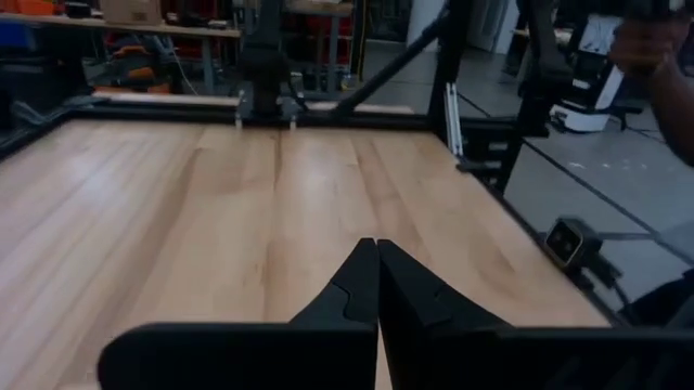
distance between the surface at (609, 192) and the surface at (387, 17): 3.8 meters
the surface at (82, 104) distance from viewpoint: 0.7 meters
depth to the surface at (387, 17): 5.1 meters
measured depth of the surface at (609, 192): 2.8 meters
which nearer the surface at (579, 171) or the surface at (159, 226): the surface at (159, 226)
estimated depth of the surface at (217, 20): 3.1 meters
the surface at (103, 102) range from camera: 0.7 meters
